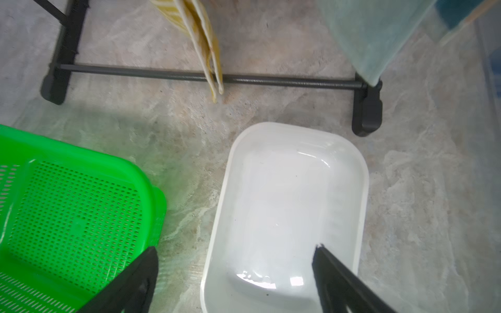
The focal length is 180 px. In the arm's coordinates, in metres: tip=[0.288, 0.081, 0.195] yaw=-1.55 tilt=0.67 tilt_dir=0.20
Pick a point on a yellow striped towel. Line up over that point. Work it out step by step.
Yellow striped towel: pixel (185, 13)
Spot straight below the gripper: (257, 215)
Error right in the picture: about -0.050 m
Error up in the picture: about 0.170 m
Picture right, in the arm's axes = (cos(yaw), sin(yaw)) = (cos(-1.55), sin(-1.55)) = (0.021, -1.000)
Picture up, in the arm's axes = (-sin(yaw), cos(yaw)) = (1.000, 0.021)
Move = error right * picture right + error up * picture up = -0.050 * (0.021, -1.000) + 0.170 * (1.000, 0.021) = (0.169, 0.054) m
New position = tip + move = (0.288, 0.081) + (0.169, 0.054) = (0.457, 0.135) m
Length of the move = sqrt(0.169^2 + 0.054^2) = 0.177 m
Lined up to begin with (within 0.02 m)? 0.177 >= 0.02, so no
